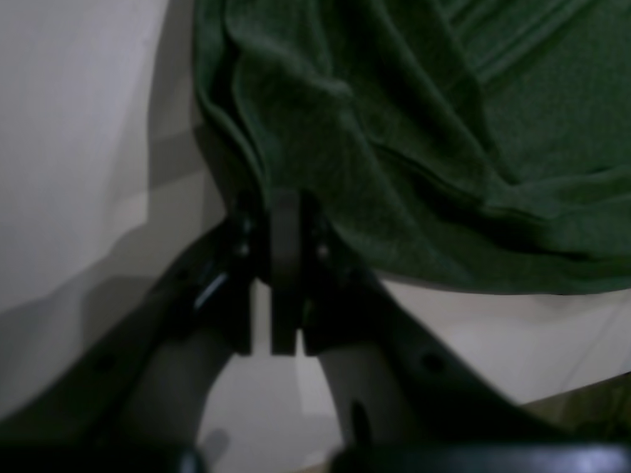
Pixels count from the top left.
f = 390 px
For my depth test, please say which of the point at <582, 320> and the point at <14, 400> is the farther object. point at <582, 320>
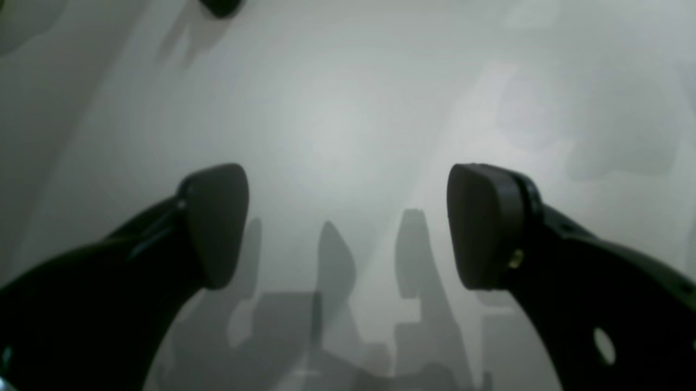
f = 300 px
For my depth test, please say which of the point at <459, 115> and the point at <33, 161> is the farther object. point at <33, 161>
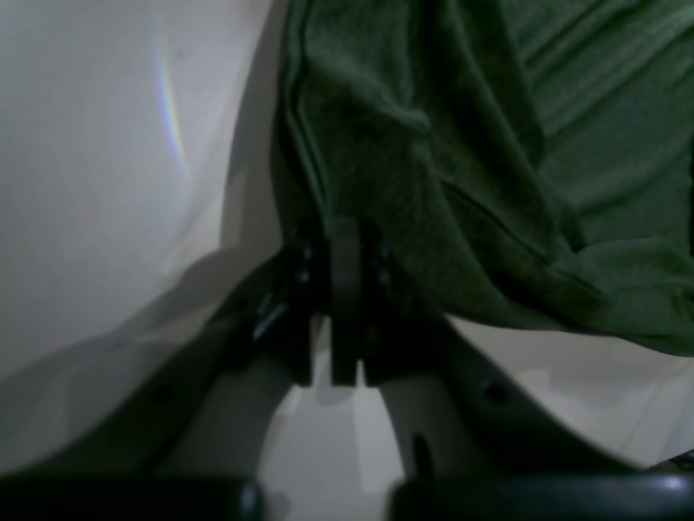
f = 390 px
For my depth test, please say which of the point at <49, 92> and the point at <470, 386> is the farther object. point at <49, 92>
